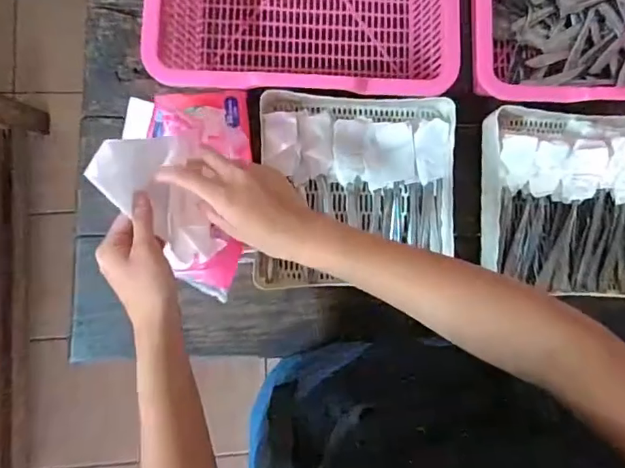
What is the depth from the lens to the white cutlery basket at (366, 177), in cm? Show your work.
Edges: (261, 161), (454, 161)
True size across the view ≈ 21.5 cm
Size in pixels = 454 - 261 = 193 px
Focal length ≈ 500 px
Depth = focal length · true size / size in pixels = 500 · 21.5 / 193 = 55.7 cm
